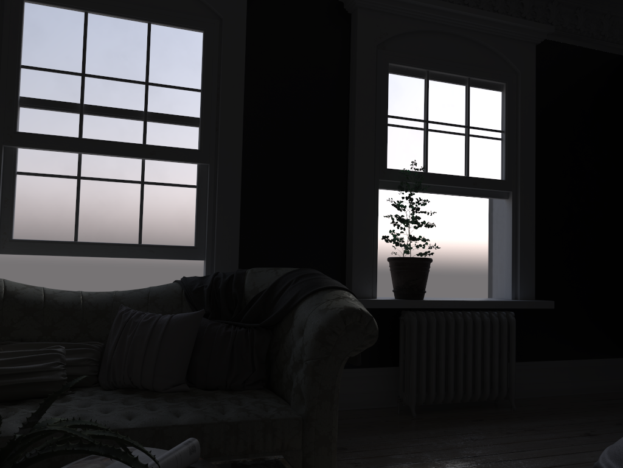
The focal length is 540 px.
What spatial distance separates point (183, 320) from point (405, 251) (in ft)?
7.23

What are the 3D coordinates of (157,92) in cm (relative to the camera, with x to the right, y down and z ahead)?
(-113, -111, 395)

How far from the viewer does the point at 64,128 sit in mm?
3729

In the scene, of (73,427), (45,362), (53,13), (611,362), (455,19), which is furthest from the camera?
(611,362)

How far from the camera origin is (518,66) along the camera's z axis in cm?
501

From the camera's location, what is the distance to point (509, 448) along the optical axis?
3.51m

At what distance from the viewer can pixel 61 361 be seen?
281cm

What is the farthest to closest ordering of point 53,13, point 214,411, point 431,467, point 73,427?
point 53,13 → point 431,467 → point 214,411 → point 73,427

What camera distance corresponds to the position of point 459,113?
4831 mm

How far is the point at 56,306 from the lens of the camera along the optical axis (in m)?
3.15

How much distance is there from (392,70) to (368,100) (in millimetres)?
398

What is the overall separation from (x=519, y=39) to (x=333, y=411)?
406 cm

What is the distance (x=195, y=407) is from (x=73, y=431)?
193cm

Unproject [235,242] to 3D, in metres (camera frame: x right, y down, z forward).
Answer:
(-0.57, -0.01, 4.04)

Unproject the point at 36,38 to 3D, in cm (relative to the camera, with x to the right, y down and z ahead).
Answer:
(-188, -141, 369)

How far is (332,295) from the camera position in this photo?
2.93 meters

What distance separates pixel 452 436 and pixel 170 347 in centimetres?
209

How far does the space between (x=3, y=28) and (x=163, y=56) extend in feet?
3.42

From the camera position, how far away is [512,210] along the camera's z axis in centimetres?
495

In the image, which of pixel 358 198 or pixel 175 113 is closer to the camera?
pixel 175 113

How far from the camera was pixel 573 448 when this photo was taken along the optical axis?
3.54 m

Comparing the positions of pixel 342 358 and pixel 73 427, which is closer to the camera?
pixel 73 427
